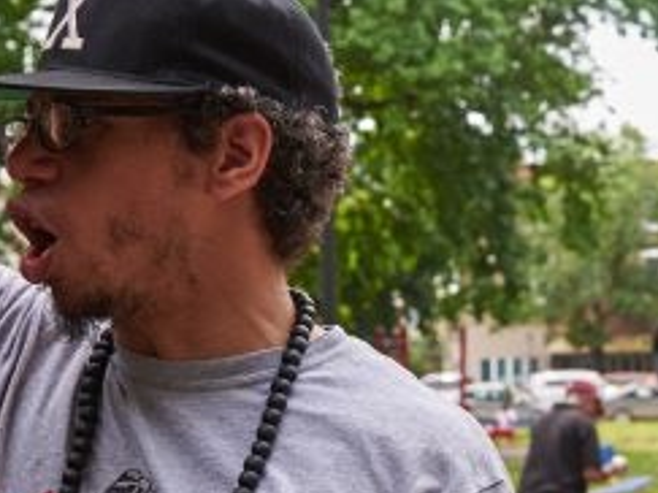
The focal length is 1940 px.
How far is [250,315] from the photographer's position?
7.24 feet

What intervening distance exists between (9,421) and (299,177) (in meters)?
0.43

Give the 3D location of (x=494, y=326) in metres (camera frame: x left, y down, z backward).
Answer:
(-2.23, 1.08, -26.15)

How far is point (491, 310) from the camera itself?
83.3 feet

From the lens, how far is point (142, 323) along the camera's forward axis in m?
2.17

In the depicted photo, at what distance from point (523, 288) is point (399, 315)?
5.71ft

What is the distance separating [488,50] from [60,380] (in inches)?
721

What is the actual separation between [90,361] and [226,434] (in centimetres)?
20

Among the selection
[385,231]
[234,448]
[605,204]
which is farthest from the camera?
[605,204]

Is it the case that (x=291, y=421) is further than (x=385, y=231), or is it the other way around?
(x=385, y=231)

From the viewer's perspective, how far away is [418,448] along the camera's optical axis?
2.06 metres

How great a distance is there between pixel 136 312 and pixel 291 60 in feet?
1.13

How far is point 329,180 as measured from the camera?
2.33 m

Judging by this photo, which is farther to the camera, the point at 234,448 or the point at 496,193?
the point at 496,193

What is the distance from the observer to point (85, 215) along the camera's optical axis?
7.06 feet

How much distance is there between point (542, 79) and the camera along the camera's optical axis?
877 inches

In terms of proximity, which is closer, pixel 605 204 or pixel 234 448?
pixel 234 448

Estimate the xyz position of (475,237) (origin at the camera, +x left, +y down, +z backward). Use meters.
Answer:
(-1.77, -0.11, -23.48)

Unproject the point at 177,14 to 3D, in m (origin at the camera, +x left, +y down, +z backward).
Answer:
(0.17, -0.25, -2.15)

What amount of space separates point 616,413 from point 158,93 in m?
60.3

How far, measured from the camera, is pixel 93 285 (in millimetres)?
2144

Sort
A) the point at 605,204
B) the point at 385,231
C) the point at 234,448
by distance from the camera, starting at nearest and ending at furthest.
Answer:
1. the point at 234,448
2. the point at 385,231
3. the point at 605,204

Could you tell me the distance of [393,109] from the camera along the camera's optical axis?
21.1 metres
